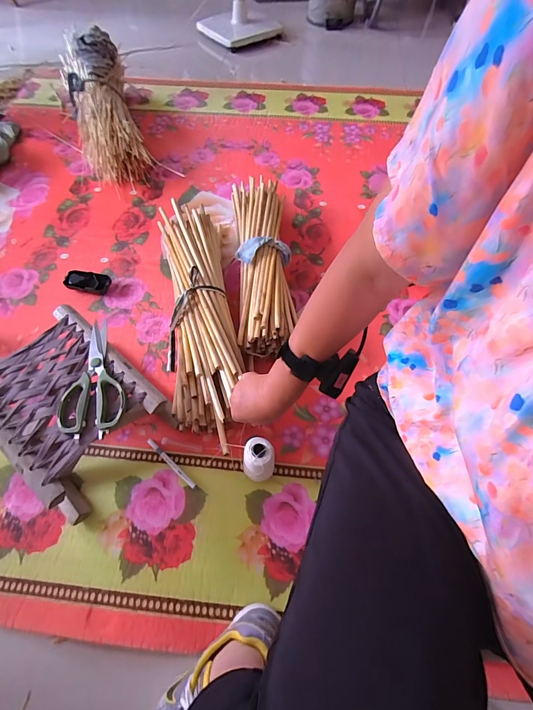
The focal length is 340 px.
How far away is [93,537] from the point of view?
58.0 cm

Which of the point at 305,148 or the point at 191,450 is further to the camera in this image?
the point at 305,148

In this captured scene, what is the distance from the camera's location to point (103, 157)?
3.328 feet

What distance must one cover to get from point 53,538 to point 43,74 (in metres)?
1.768

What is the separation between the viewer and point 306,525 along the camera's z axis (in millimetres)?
604

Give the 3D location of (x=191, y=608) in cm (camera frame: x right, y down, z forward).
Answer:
(-12.0, 39.6, 53.8)

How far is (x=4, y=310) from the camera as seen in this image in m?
0.802

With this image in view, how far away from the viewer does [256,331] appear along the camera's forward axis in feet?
2.259

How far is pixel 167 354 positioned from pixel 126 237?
0.425 m

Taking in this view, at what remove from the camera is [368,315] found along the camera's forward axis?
1.354 ft

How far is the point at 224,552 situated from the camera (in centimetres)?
58.1

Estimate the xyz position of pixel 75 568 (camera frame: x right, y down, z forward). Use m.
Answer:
(-0.318, 0.353, 0.557)

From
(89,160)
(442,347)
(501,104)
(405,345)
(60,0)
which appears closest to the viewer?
(501,104)

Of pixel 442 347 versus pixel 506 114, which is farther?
pixel 442 347

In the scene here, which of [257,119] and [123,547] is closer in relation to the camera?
[123,547]

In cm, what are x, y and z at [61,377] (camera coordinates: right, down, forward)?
(-34.6, 3.8, 56.2)

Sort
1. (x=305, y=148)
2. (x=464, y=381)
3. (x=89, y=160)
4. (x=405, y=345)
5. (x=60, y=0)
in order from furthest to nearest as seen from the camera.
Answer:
1. (x=60, y=0)
2. (x=305, y=148)
3. (x=89, y=160)
4. (x=405, y=345)
5. (x=464, y=381)

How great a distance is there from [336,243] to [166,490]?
0.747m

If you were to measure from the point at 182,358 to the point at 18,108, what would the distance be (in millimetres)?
1354

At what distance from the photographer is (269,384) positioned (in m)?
0.506

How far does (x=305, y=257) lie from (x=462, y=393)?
0.758 meters

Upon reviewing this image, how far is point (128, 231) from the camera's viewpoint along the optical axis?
954mm

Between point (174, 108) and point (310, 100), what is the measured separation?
525mm
